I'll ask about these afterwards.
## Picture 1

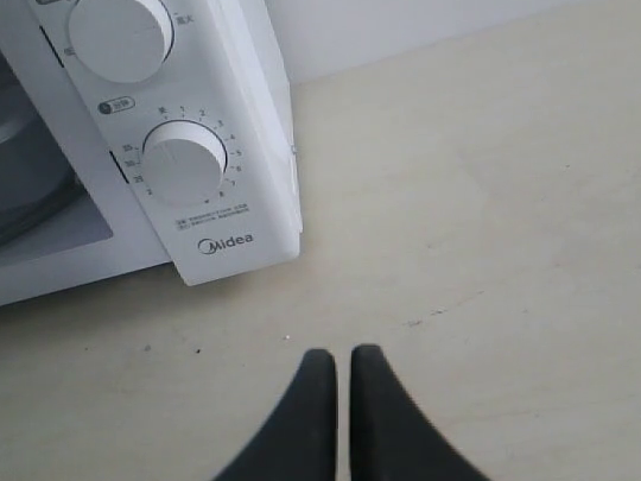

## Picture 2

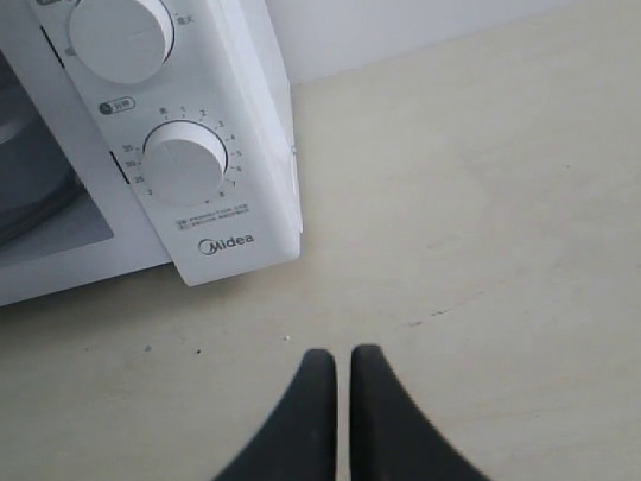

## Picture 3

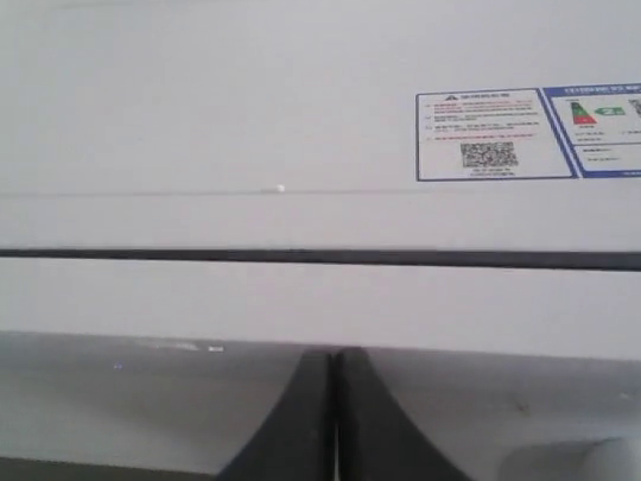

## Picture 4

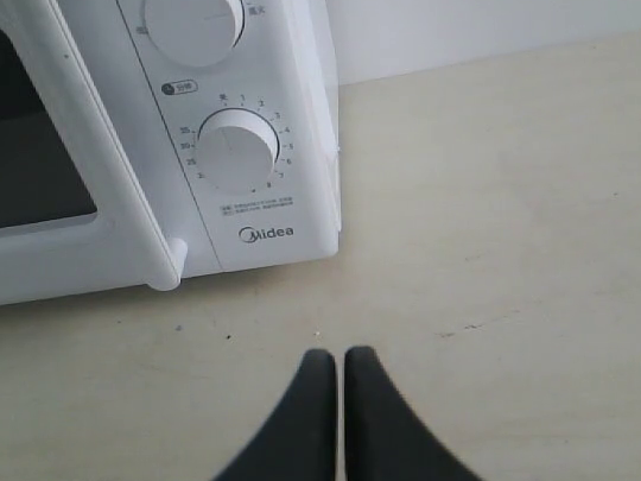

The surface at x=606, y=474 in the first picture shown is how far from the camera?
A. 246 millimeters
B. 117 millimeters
A. 246 millimeters
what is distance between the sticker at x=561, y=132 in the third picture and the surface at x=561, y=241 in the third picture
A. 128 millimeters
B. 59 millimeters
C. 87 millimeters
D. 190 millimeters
B. 59 millimeters
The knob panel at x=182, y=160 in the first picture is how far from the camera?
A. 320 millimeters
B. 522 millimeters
A. 320 millimeters
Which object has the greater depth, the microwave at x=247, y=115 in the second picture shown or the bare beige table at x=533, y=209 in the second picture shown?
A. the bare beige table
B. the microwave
A. the bare beige table
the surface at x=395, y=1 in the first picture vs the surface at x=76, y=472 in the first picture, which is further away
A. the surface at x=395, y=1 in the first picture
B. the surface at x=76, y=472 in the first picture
A. the surface at x=395, y=1 in the first picture
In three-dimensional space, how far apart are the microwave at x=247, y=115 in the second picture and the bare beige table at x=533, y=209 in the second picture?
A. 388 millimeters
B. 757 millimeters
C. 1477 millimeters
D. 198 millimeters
D. 198 millimeters
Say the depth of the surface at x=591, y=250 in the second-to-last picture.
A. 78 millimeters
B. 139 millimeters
B. 139 millimeters
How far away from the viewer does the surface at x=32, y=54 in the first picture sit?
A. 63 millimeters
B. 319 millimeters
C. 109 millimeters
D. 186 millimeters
B. 319 millimeters
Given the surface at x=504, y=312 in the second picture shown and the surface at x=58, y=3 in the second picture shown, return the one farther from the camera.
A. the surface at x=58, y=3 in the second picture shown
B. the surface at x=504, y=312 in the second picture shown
B. the surface at x=504, y=312 in the second picture shown
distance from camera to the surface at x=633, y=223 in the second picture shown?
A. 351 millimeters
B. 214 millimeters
A. 351 millimeters
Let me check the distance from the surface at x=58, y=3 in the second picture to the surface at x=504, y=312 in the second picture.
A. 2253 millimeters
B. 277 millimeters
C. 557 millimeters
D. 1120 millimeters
B. 277 millimeters
